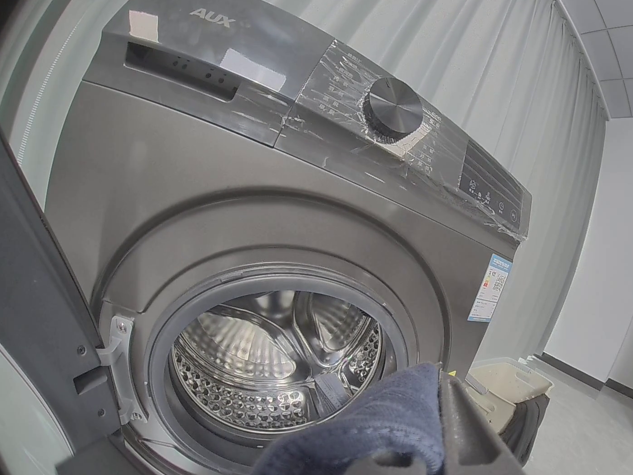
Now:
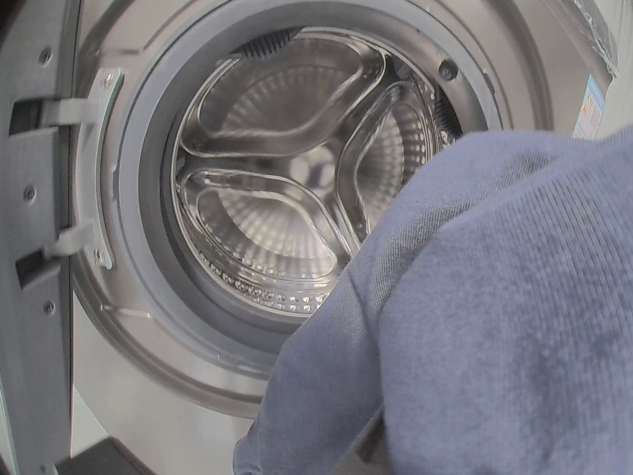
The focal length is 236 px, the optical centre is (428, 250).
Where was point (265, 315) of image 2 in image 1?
[247, 434]
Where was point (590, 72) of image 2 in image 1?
[493, 251]
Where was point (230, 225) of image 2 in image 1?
[207, 342]
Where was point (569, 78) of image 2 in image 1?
[467, 271]
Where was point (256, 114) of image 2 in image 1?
hidden
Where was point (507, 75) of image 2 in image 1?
[406, 294]
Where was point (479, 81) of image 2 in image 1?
[379, 312]
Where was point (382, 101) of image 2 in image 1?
hidden
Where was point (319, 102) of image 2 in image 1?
hidden
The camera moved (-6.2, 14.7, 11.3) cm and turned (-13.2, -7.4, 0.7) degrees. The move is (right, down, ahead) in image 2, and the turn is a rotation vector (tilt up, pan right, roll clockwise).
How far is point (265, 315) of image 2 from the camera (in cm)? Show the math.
Same point in image 1: (247, 434)
Lens distortion: too large to triangulate
Depth by eye ≈ 21.7 cm
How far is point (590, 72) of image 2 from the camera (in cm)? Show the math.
Same point in image 1: (493, 251)
Lens distortion: too large to triangulate
Depth by eye ≈ 21.4 cm
